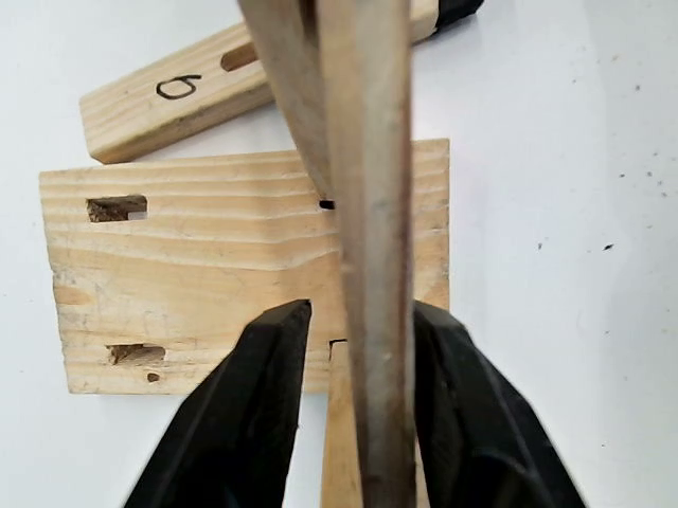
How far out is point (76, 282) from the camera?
152 millimetres

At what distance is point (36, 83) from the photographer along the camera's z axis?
0.618 ft

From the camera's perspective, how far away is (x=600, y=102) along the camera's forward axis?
17.0 cm

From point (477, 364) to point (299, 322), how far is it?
4.3cm

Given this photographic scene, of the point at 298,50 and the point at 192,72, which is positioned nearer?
the point at 298,50

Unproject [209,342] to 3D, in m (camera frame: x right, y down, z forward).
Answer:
(-0.065, 0.030, 0.149)

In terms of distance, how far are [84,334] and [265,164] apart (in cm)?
12.0

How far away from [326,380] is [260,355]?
0.076m

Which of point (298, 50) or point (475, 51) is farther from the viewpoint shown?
point (475, 51)

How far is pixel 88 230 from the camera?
150mm

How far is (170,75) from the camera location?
160mm

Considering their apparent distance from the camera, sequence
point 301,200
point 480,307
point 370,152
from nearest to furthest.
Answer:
point 370,152
point 301,200
point 480,307

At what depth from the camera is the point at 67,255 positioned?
151 mm

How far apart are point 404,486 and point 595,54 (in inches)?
8.90

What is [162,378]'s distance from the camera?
0.153 meters

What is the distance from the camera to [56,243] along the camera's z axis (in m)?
0.152

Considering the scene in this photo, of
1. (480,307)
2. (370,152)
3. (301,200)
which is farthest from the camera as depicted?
(480,307)

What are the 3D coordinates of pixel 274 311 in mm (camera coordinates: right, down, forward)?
(-19, 9, 82)

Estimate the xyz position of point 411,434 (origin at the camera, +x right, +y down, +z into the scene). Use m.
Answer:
(0.014, 0.034, 0.069)

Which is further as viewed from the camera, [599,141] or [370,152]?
[599,141]

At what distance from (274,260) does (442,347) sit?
0.094 meters

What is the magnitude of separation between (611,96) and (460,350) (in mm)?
193

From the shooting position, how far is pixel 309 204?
13.7 cm
